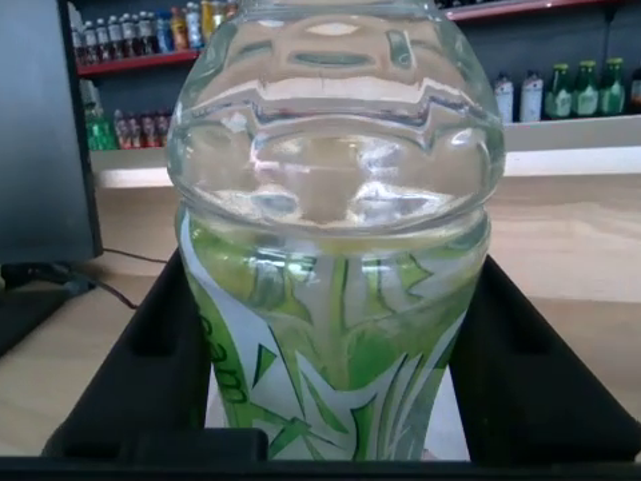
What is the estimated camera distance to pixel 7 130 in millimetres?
404

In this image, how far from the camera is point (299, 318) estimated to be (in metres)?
0.08

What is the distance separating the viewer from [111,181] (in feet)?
1.44

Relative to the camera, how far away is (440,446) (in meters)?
0.30

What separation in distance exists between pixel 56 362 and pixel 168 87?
68.39 inches

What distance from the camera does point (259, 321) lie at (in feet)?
0.26

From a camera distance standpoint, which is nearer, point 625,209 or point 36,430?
point 36,430

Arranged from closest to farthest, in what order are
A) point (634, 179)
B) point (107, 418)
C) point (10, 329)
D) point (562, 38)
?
point (107, 418) < point (634, 179) < point (10, 329) < point (562, 38)

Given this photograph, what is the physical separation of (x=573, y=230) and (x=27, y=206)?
537 millimetres

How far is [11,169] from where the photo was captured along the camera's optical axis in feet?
1.34

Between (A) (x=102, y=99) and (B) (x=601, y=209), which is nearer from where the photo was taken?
(B) (x=601, y=209)

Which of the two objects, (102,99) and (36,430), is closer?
(36,430)

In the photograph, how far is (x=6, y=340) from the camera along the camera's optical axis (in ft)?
1.53

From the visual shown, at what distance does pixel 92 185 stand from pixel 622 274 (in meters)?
0.53

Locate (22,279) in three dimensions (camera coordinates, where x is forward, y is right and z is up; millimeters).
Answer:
(599, -426, -56)

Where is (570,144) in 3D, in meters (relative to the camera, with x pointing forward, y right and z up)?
(0.351, 0.192, 0.074)

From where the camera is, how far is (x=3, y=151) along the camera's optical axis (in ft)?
1.34

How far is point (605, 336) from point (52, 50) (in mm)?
565

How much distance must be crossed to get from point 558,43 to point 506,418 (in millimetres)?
1937

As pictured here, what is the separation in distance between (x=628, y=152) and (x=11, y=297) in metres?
0.69

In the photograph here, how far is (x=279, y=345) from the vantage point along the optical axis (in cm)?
8.1

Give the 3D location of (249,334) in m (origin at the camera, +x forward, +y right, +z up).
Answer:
(0.081, -0.013, -0.018)

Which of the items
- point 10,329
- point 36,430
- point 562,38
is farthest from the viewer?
point 562,38
